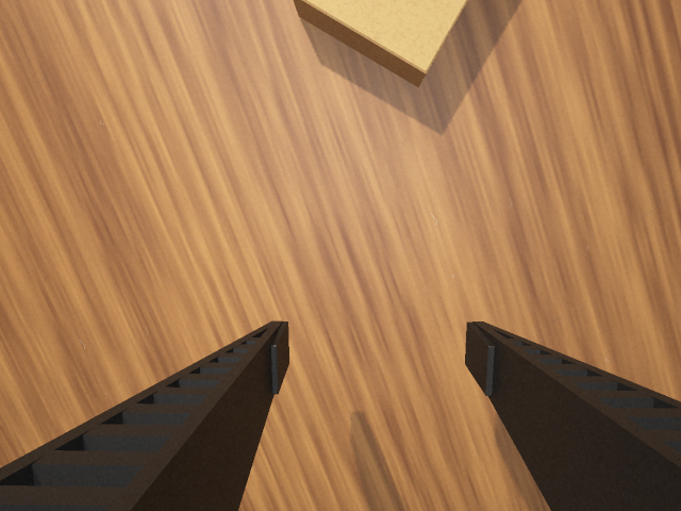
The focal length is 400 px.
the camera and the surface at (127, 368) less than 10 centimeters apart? No.
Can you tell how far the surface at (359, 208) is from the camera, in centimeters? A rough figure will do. 21
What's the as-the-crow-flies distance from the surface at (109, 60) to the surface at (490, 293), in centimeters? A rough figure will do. 23
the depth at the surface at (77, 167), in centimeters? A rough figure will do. 21
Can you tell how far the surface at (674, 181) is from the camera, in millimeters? 199
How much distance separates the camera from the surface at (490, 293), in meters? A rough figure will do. 0.21
